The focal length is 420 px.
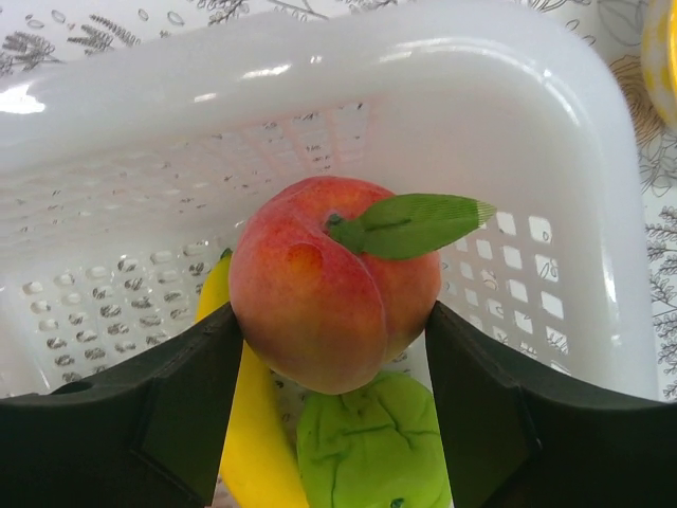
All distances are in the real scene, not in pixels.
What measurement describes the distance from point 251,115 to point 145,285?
136 millimetres

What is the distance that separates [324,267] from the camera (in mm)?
114

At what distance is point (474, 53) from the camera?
81mm

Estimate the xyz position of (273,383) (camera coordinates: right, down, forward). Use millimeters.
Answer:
(-29, 55, 184)

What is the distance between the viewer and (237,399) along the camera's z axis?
0.562 feet

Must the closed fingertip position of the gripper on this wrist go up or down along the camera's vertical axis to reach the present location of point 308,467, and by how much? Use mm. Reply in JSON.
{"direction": "down", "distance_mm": 61}

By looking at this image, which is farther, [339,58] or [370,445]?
[370,445]

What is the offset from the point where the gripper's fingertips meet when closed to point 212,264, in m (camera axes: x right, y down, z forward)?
(-0.057, -0.017, 0.043)

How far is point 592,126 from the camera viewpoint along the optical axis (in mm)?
83

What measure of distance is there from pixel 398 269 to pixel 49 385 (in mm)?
190

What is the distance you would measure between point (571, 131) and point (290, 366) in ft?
0.30

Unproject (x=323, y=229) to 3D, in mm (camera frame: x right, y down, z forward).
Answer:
(-5, -9, 120)

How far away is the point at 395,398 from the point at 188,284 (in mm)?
106

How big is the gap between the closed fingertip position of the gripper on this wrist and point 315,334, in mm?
34

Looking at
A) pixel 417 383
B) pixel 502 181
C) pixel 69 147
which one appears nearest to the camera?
pixel 69 147

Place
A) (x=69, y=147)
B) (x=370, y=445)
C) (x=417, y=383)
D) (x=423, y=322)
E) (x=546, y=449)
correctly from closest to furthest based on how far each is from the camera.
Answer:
(x=546, y=449) → (x=69, y=147) → (x=423, y=322) → (x=370, y=445) → (x=417, y=383)

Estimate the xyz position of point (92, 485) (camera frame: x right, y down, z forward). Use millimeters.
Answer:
(-37, 34, 61)

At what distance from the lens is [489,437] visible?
0.278ft

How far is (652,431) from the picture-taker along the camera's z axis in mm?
45

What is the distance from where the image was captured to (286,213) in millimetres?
123

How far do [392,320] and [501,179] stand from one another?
1.93 inches

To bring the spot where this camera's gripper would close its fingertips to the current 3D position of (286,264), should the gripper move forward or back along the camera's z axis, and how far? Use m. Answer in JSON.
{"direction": "back", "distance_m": 0.034}

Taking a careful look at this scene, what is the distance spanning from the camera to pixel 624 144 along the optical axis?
0.08 metres

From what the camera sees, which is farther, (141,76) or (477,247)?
(477,247)

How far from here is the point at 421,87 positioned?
0.290ft

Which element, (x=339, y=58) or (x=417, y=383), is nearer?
(x=339, y=58)

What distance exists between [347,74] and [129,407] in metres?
0.07
